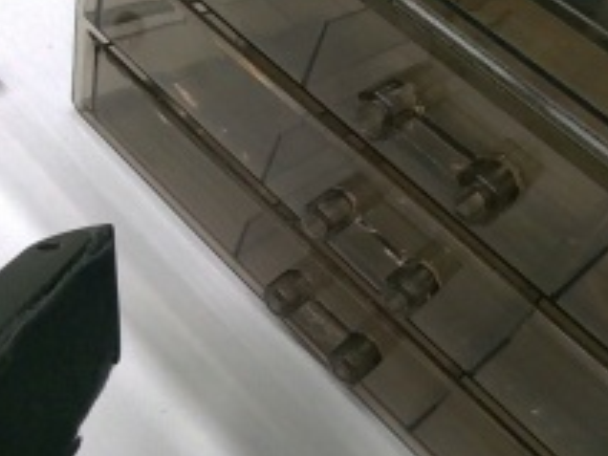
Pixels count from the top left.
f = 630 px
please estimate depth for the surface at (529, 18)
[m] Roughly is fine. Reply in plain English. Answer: From the viewpoint of this photo, the surface at (529, 18) is 0.23 meters away.
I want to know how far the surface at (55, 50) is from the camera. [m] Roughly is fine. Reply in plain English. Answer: From the lens, the surface at (55, 50) is about 0.23 meters away.
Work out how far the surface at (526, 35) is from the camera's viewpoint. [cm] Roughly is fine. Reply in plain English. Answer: The estimated depth of the surface at (526, 35) from the camera is 23 centimeters.
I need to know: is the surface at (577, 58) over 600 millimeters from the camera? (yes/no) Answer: No.
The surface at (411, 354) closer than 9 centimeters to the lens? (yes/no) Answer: No.
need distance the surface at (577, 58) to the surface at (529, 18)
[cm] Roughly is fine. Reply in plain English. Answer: The surface at (529, 18) lies at a distance from the surface at (577, 58) of about 2 centimeters.
